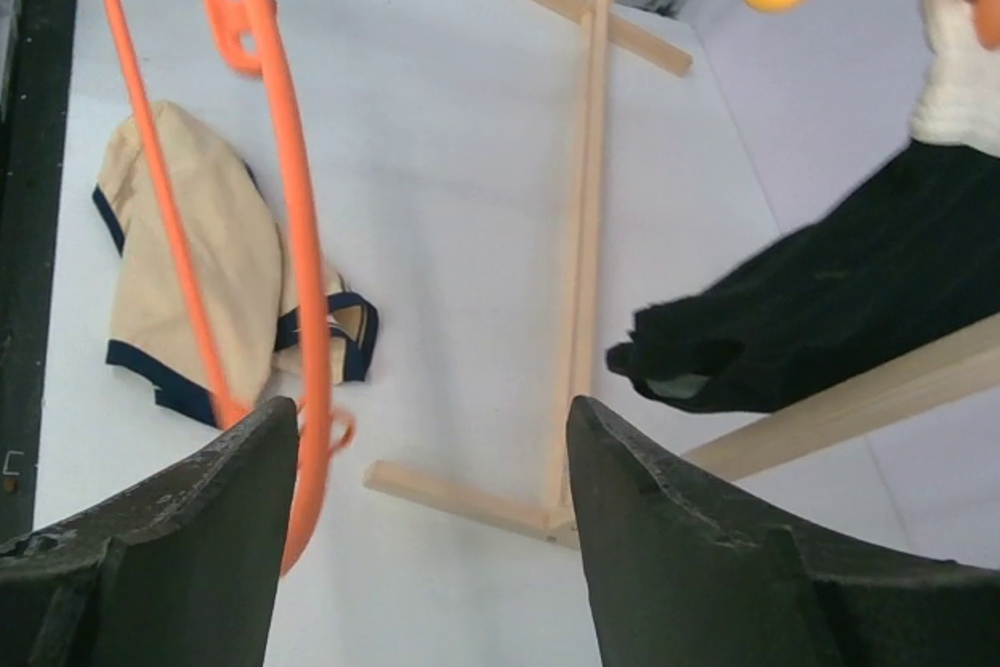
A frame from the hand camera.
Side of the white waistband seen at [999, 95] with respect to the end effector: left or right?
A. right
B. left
A
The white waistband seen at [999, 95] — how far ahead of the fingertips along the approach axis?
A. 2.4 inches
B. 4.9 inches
B
